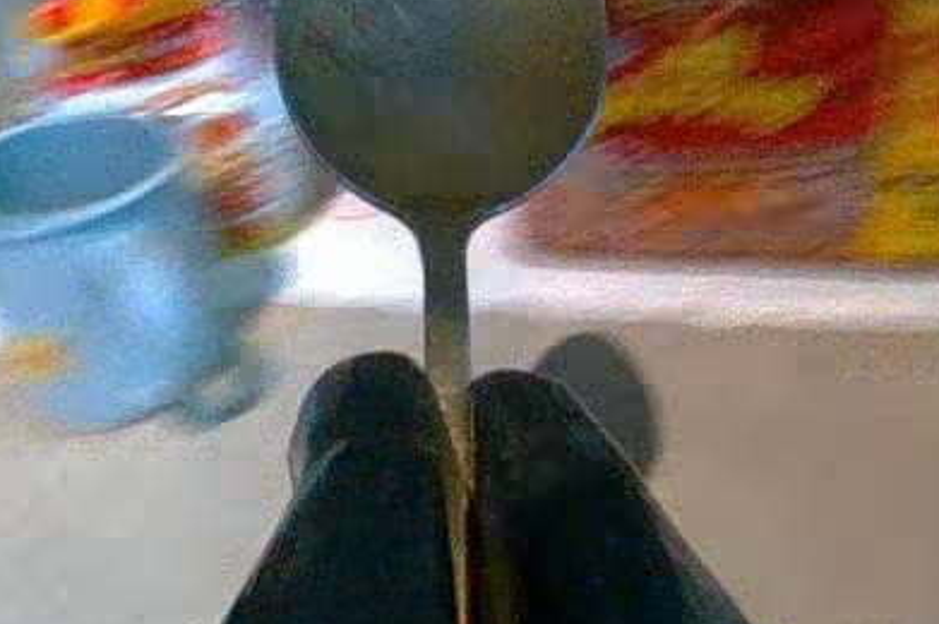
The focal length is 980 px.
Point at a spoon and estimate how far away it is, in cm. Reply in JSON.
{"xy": [440, 15], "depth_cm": 12.5}
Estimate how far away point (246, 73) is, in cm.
36.3
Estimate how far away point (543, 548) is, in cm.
6.9
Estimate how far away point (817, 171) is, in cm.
29.5
